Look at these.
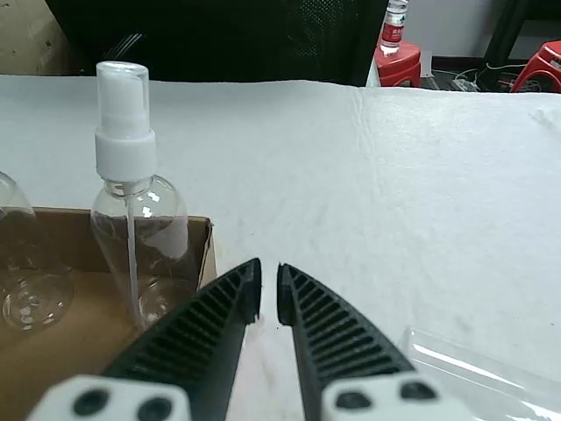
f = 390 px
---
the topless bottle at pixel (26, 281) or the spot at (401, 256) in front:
topless bottle at pixel (26, 281)
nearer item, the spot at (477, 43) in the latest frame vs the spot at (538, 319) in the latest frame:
spot at (538, 319) in the latest frame
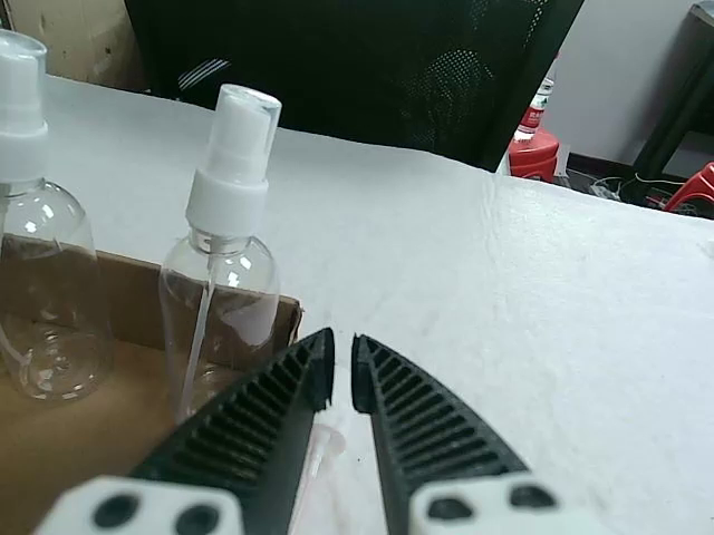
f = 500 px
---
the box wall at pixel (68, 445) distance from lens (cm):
20.5
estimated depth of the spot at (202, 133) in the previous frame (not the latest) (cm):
37.3
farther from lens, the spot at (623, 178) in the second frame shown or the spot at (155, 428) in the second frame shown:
spot at (623, 178) in the second frame shown
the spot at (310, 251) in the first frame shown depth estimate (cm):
27.8
